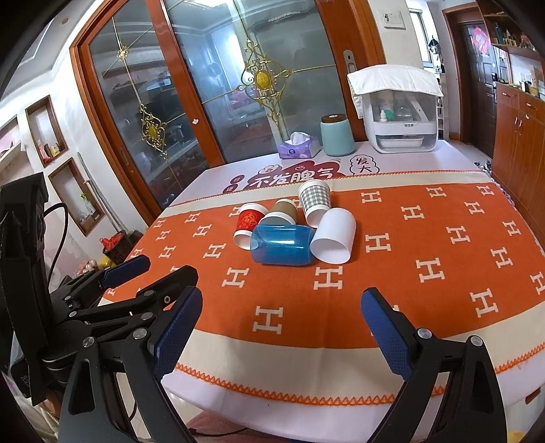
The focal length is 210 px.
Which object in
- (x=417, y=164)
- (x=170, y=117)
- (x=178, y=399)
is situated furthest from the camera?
(x=170, y=117)

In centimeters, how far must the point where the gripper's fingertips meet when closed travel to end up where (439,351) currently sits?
9.7

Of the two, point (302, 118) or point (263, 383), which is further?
point (302, 118)

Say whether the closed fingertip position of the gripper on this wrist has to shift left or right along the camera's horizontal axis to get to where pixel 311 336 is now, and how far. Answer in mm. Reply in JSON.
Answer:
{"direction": "right", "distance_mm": 41}

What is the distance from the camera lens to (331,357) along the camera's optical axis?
0.24 meters

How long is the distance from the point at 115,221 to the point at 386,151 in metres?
1.98

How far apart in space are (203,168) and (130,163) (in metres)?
0.58

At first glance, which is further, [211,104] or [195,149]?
[195,149]

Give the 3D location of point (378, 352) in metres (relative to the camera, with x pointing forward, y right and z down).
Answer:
(0.220, 0.127, 0.154)

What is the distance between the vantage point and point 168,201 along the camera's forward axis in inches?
53.22

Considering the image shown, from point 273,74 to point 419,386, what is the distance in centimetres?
93.5

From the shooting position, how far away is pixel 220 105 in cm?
78.2

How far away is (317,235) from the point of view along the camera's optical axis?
34.1 centimetres

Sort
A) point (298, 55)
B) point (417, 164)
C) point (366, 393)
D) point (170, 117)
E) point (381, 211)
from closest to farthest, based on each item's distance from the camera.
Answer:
point (366, 393), point (381, 211), point (417, 164), point (298, 55), point (170, 117)

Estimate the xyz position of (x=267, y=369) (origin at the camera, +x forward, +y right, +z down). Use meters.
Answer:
(0.246, -0.020, 0.186)

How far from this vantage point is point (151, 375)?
0.157 feet

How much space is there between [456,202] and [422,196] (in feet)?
0.30

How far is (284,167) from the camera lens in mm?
727

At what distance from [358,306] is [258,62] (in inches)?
35.29

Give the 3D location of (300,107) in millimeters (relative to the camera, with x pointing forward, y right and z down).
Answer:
(757, 78, -531)

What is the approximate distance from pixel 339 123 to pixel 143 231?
1.68 m

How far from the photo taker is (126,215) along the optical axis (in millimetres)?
1422

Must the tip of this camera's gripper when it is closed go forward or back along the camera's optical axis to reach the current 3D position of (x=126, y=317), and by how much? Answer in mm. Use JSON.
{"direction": "back", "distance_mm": 44}

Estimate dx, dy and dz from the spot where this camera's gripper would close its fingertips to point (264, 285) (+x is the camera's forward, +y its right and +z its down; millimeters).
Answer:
(233, -33, 54)

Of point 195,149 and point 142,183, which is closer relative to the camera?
point 195,149

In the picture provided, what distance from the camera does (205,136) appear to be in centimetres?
88.3

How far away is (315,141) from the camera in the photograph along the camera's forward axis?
2.413ft
